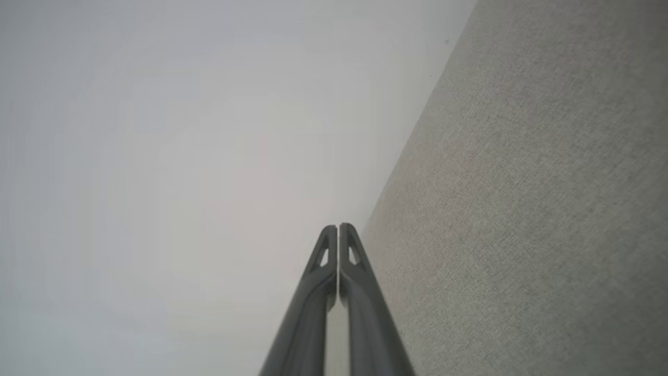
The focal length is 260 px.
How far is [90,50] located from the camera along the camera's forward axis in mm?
419

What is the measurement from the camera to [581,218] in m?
0.137

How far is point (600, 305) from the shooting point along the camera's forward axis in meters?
0.120

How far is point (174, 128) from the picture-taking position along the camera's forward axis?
481 mm

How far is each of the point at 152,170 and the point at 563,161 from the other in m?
0.610

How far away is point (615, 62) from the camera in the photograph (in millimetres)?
137

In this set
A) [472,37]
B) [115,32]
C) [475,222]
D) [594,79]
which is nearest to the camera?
[594,79]

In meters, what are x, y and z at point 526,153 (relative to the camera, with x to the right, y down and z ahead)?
(0.137, -0.024, 0.180)

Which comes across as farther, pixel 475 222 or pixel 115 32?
pixel 115 32

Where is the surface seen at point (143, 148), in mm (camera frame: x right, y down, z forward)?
(-363, -76, 486)

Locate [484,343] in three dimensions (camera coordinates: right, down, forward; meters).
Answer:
(0.104, 0.107, 0.175)

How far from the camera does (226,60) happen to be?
451mm

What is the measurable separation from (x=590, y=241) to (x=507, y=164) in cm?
7.8

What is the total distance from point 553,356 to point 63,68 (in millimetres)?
719

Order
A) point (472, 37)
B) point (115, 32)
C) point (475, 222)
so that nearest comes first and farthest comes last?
point (475, 222) → point (472, 37) → point (115, 32)

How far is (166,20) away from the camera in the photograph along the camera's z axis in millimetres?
424

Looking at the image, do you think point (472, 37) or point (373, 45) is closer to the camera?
point (472, 37)

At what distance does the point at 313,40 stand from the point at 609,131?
16.96 inches

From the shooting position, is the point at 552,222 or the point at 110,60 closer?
the point at 552,222

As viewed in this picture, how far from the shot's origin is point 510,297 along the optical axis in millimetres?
165

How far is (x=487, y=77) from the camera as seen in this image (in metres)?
0.247

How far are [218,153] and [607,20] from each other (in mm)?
540

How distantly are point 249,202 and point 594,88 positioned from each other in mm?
542
